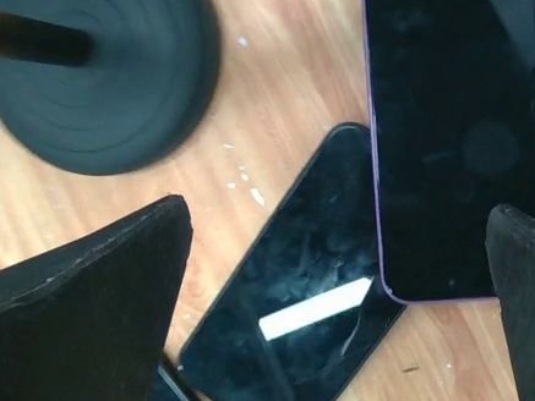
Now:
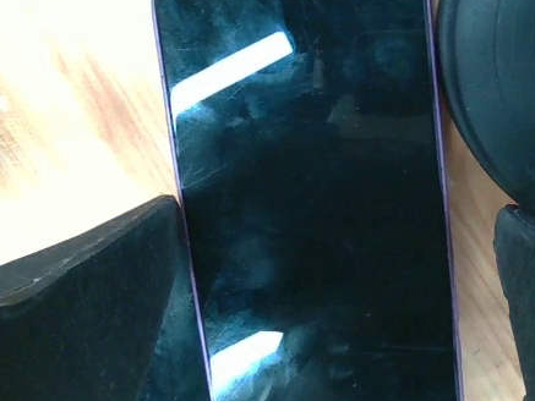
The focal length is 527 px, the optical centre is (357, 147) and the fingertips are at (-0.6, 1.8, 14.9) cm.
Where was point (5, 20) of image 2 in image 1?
out of view
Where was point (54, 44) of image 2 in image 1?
[286, 8]
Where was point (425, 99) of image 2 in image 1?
[532, 37]
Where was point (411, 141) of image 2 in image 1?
[523, 57]
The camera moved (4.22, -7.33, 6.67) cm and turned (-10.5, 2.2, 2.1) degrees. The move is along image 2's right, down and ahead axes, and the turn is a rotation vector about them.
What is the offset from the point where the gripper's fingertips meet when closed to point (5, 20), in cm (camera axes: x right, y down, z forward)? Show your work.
In image 1: out of view, so can't triangulate
Depth by eye ≈ 14.7 cm
Right of the camera = (x - centre x) × depth / focal length = (5 - 357) × 14.7 / 527 = -9.8 cm
Down from the camera = (y - centre y) × depth / focal length = (20 - 147) × 14.7 / 527 = -3.5 cm
Offset = (right, down, depth) - fingertips = (-9.8, -3.5, 14.7) - (-0.6, 1.8, 14.9) = (-9.2, -5.3, -0.2) cm
If I closed now, would that point be between the fingertips? no
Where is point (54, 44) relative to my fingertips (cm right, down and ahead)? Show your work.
In image 1: (286, 8)
Lens distortion: small
Corrected for the turn = (286, 8) rotated by (10.5, -2.2, -2.1) degrees = (252, -100)
Disparity in x = 252 - 54 = 198 px
Pixels from centre = 252 - 357 = -105 px
Depth = (focal length × move right - pixels from centre × move ahead) / disparity = (527 × 4.22 - (-105) × 6.67) / 198 = (2223.94 - (-700.35)) / 198 = 2924.29 / 198 = 14.8 cm
Right of the camera = (x - centre x) × depth / focal length = (54 - 357) × 14.8 / 527 = -8.5 cm
Down from the camera = (y - centre y) × depth / focal length = (44 - 147) × 14.8 / 527 = -2.9 cm
Offset = (right, down, depth) - fingertips = (-8.5, -2.9, 14.8) - (-0.6, 1.8, 14.9) = (-7.9, -4.7, -0.1) cm
If I closed now, would that point be between the fingertips? no
